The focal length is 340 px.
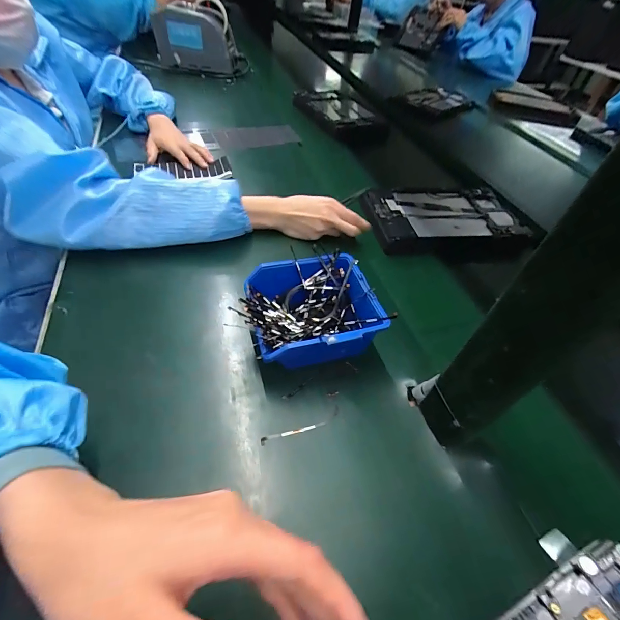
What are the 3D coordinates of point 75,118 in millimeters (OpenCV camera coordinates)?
(-424, -346, 608)

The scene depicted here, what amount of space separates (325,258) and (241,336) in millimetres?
128

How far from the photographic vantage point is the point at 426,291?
1.671 ft

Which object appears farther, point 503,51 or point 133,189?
point 503,51

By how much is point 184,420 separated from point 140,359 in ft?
0.28

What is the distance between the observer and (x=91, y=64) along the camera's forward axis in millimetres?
668

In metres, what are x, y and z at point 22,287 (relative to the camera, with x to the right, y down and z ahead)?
(-0.510, -0.040, 0.597)

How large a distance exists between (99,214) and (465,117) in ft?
3.44

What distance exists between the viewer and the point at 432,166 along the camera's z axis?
106.2 centimetres

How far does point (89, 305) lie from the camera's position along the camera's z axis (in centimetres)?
38.6

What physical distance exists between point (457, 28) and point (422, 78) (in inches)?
8.17

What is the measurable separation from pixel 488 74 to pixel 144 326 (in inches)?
62.13

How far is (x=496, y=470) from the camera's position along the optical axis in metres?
0.29

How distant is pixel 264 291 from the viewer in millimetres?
377

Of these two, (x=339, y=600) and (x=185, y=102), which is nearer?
(x=339, y=600)

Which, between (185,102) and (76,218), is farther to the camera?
(185,102)

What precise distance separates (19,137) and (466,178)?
0.71 meters

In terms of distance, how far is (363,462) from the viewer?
11.80 inches

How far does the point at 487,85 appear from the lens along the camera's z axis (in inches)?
52.90

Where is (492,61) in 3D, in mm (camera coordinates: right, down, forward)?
(696, -944, 1280)

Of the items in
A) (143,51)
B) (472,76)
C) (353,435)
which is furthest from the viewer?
(472,76)

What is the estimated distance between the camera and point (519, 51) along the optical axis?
128.1 centimetres

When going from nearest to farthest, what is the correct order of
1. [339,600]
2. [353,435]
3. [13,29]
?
[339,600], [353,435], [13,29]
